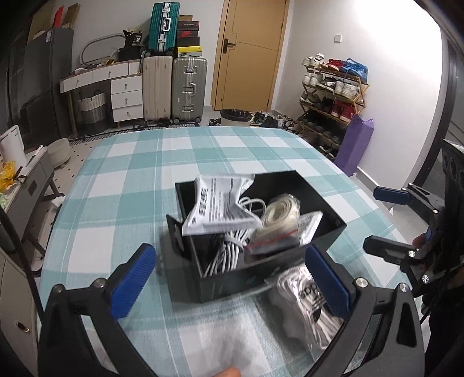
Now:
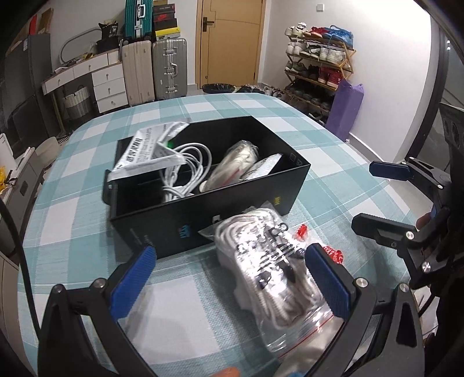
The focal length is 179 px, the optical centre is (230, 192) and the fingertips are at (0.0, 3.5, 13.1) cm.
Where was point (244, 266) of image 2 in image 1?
[303, 307]
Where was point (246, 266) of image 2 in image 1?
[304, 307]
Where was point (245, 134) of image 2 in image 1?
[289, 187]
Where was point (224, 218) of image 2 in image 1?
[284, 270]
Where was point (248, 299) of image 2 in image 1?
[300, 330]
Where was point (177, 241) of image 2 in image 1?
[240, 287]
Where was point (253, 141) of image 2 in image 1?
[295, 194]
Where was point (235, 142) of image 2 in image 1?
[278, 193]
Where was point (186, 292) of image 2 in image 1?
[244, 327]
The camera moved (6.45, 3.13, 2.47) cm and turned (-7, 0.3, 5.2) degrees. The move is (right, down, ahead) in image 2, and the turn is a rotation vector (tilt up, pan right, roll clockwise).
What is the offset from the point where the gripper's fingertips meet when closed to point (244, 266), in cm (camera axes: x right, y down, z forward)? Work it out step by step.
Same point in image 1: (303, 307)
Lens distortion: too large to triangulate
Estimated depth ≈ 11.6 cm
Right of the camera ≈ 1.0 cm
Down from the camera ≈ 5.1 cm
From the fingertips = (right, down, depth) - fingertips = (1.0, 5.1, 11.6) - (0.0, 3.5, 13.1) = (1.0, 1.6, -1.5) cm
Between the fingers? maybe
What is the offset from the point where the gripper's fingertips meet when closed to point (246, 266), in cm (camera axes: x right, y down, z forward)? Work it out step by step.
Same point in image 1: (304, 307)
Lens distortion: too large to triangulate
Estimated depth ≈ 11.6 cm
Right of the camera ≈ 1.1 cm
Down from the camera ≈ 5.1 cm
From the fingertips = (right, down, depth) - fingertips = (1.1, 5.1, 11.6) - (0.0, 3.5, 13.1) = (1.1, 1.6, -1.5) cm
Between the fingers? maybe
